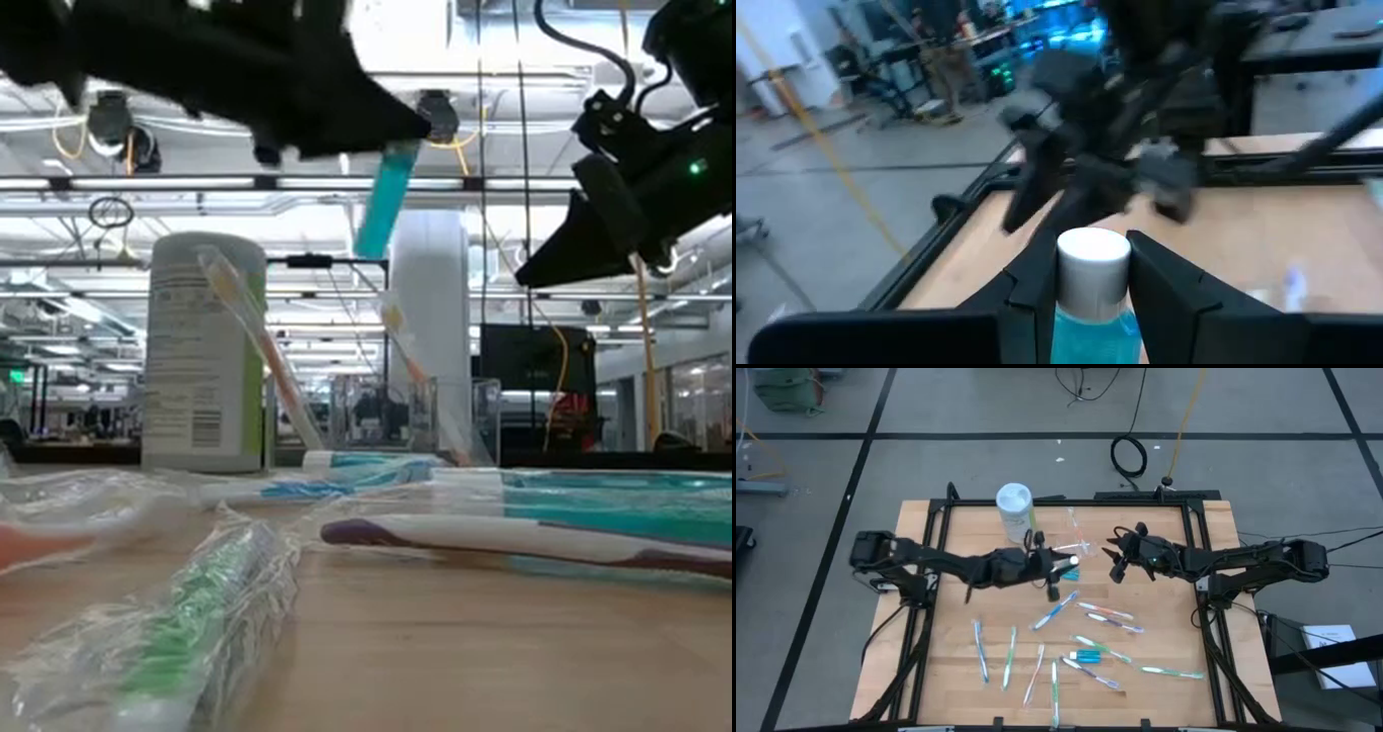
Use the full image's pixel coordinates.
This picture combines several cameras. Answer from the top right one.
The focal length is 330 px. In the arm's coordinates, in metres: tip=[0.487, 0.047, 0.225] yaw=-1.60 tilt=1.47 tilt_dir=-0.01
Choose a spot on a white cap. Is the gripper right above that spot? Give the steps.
White cap: at (1092, 261)
Spot straight below the gripper: (1092, 242)
Error right in the picture ~ 0.000 m
Error up in the picture ~ -0.019 m
Picture right, in the arm's axes = (cos(yaw), sin(yaw)) = (cos(-1.60), sin(-1.60)) = (-0.029, -1.000)
Picture up, in the arm's axes = (-sin(yaw), cos(yaw)) = (1.000, -0.029)
Move = error right * picture right + error up * picture up = 0.000 * (-0.029, -1.000) + (-0.019) * (1.000, -0.029) = (-0.019, 0.001) m
New position = tip + move = (0.487, 0.047) + (-0.019, 0.001) = (0.468, 0.048) m
Distance to move = sqrt((-0.019)**2 + 0.001**2) = 0.019 m
Lined up (within 0.02 m)? 0.019 < 0.02, so yes
